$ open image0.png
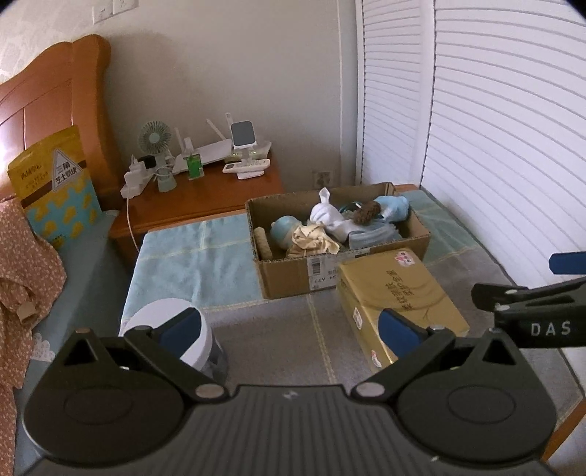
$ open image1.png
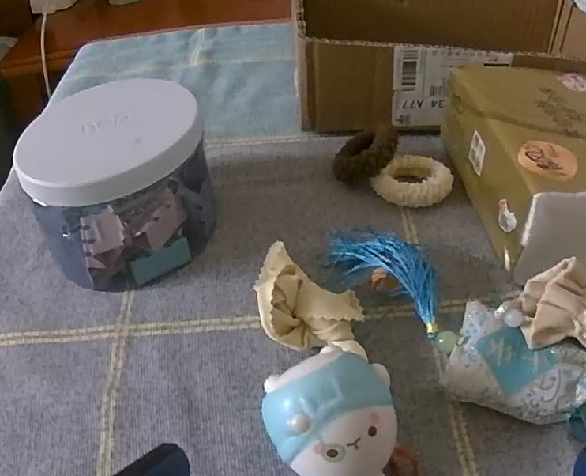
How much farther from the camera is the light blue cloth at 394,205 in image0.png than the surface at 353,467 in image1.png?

15.8 centimeters.

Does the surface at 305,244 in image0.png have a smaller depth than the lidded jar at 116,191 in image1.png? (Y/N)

N.

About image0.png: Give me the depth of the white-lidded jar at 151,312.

24.8 centimeters.

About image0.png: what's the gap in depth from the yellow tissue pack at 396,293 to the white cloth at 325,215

11.8 centimeters.

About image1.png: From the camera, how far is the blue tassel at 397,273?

27.0 centimeters.

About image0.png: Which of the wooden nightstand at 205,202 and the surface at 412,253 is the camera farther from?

The wooden nightstand at 205,202.

